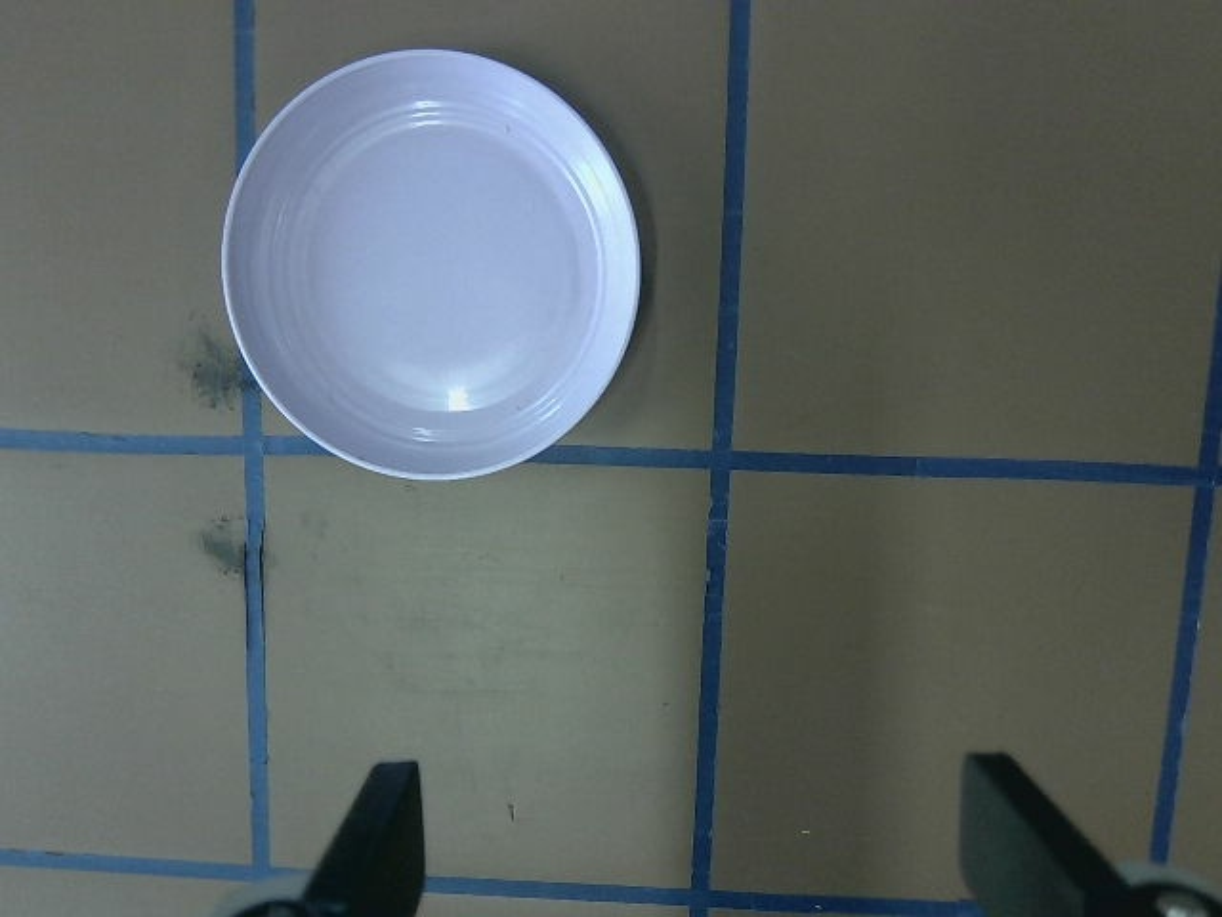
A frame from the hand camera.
- Give your best guess for how wide the lavender plate @ 434,264 is. Measure in cm.
- approx. 20 centimetres
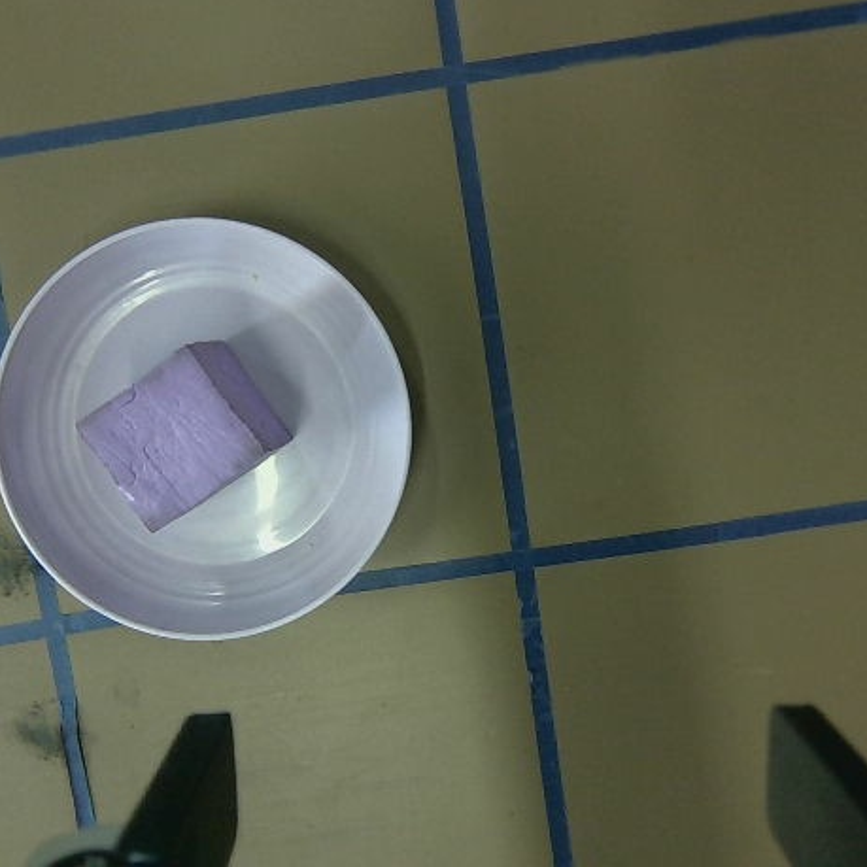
- Give your best guess for how wide the purple block @ 180,433 is. Measure in cm.
- approx. 8 centimetres
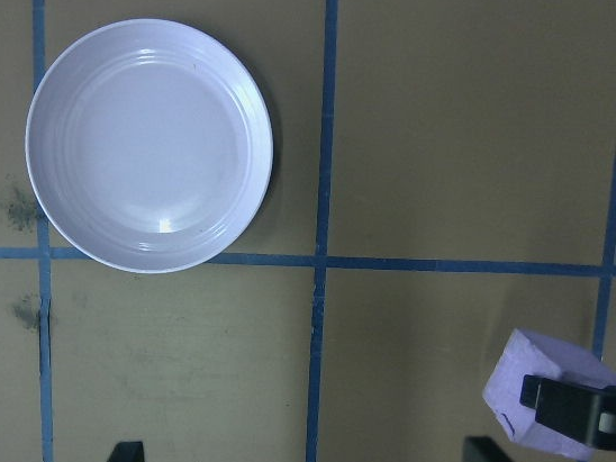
- Give your best guess for how wide the plate @ 150,145 is. Measure in cm.
- approx. 20 centimetres
